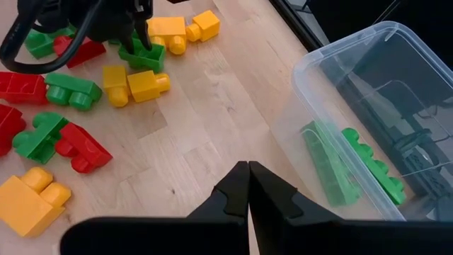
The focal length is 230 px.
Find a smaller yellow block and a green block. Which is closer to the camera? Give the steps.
Smaller yellow block: at (148, 83), depth ~ 33.3 cm
Green block: at (33, 142), depth ~ 27.9 cm
Comparison: 27.9 < 33.3
Answer: green block
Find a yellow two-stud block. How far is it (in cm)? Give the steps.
Location: (33, 197)
Endpoints: (8, 179), (53, 220)
Apparent size = sqrt((53 - 8)**2 + (220 - 179)**2) = 61 px
Physical size ~ 6.9 cm
Depth = focal length * physical size / apparent size = 230 * 6.9 / 61 = 26.0 cm
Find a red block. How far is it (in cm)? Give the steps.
Location: (78, 146)
Endpoints: (60, 130), (97, 166)
Apparent size = sqrt((97 - 60)**2 + (166 - 130)**2) = 52 px
Physical size ~ 6.6 cm
Depth = focal length * physical size / apparent size = 230 * 6.6 / 52 = 29.2 cm
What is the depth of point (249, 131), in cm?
36.3
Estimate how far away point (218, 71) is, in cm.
39.5
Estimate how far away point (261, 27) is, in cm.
44.5
